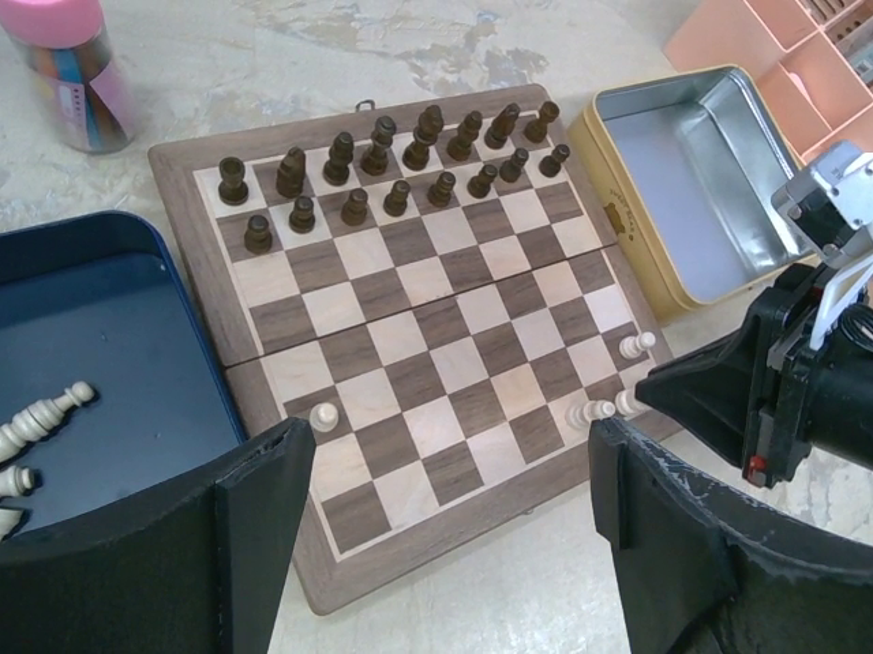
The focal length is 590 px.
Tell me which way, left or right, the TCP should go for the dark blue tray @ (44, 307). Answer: Going by the photo, left.
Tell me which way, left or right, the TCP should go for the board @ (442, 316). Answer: Going by the photo, left.
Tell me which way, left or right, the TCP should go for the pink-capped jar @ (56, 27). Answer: Going by the photo, left.
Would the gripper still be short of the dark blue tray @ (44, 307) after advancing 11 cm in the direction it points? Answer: yes
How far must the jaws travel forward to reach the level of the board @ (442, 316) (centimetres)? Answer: The board @ (442, 316): 18.0 cm.
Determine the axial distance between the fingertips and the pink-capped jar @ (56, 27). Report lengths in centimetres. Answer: 20.2 cm or so.
